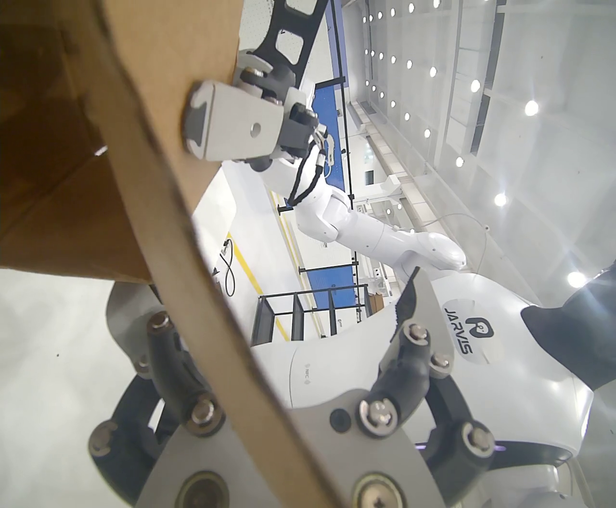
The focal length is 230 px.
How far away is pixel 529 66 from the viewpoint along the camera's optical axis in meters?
2.760

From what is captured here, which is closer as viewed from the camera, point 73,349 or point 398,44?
point 73,349

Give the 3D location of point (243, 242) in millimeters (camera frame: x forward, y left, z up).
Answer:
(2208, 486, 151)

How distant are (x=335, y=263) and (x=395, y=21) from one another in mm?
5655

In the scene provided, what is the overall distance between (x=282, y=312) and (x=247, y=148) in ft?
8.685

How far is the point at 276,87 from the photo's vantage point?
0.309 ft

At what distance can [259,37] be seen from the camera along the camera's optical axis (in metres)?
2.191

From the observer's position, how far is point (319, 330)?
4321 mm

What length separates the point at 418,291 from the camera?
0.332ft

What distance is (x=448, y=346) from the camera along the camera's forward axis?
0.266 feet

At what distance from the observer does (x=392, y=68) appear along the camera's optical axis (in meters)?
5.317

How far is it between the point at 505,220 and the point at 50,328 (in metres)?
5.188

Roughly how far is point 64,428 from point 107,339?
9.7 centimetres

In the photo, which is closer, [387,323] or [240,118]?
[240,118]

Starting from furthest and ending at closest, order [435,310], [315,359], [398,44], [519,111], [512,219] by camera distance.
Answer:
[398,44], [512,219], [519,111], [315,359], [435,310]

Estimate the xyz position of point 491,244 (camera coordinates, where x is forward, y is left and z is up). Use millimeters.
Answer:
(3981, -3537, 251)

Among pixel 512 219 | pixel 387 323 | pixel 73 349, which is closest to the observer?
pixel 73 349

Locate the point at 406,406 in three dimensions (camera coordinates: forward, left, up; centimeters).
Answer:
(6.2, -3.1, -4.1)

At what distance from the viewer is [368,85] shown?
19.752 ft

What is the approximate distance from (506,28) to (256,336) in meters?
5.340

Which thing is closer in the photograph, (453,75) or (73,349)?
(73,349)

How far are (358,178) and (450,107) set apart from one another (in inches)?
93.34

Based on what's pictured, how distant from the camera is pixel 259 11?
2045mm
